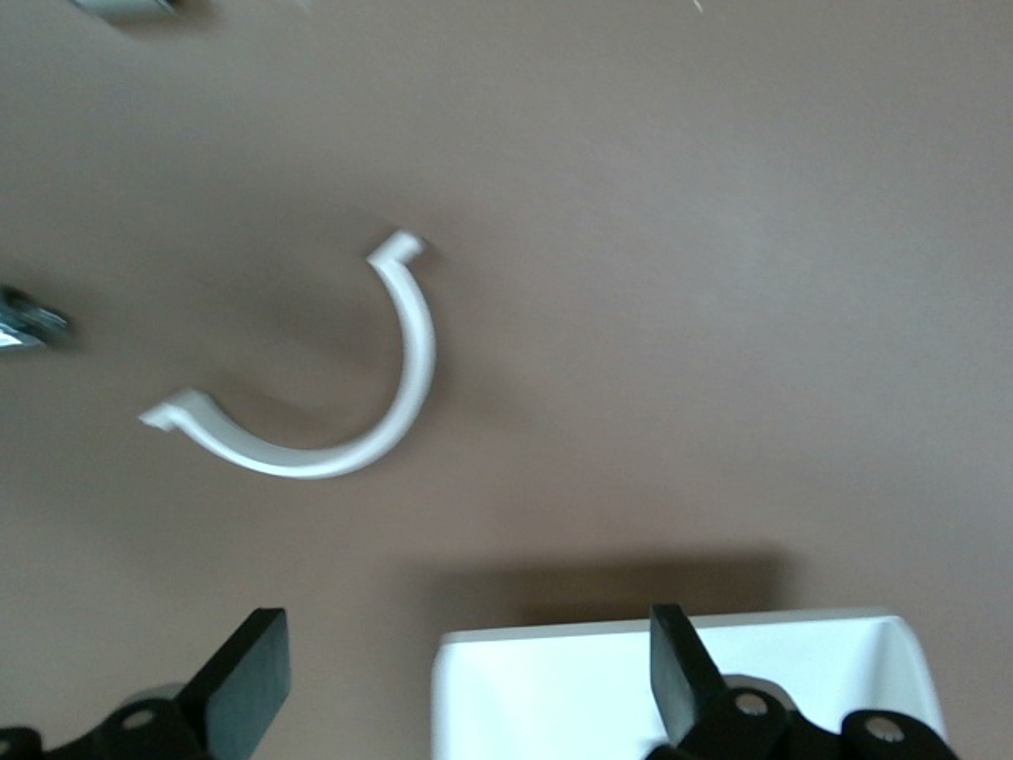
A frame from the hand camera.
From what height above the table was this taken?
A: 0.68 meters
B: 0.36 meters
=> B: 0.36 meters
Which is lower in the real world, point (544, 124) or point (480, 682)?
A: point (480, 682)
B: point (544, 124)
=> B: point (544, 124)
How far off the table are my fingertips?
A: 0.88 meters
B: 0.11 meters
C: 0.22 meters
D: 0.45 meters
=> C: 0.22 meters
